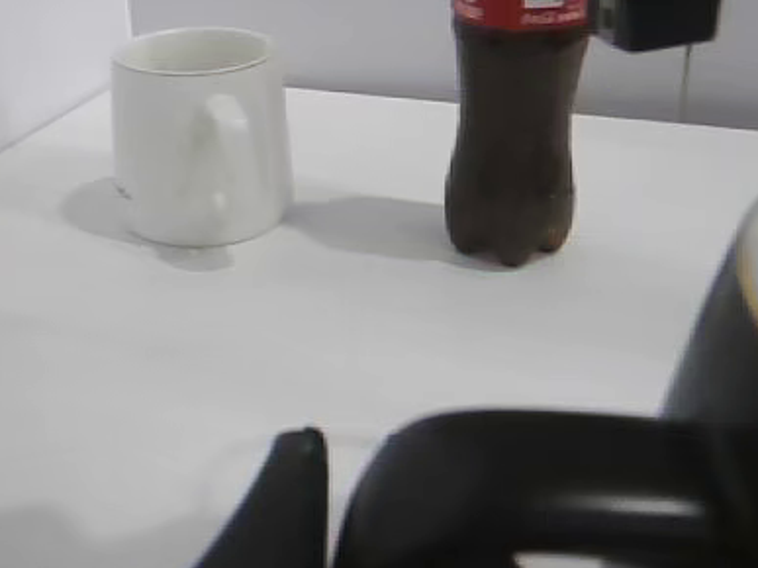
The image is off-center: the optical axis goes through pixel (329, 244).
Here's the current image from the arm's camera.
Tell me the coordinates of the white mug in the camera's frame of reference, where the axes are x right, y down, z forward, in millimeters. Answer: (-59, -50, 447)
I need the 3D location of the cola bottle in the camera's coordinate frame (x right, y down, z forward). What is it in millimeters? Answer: (82, -62, 428)
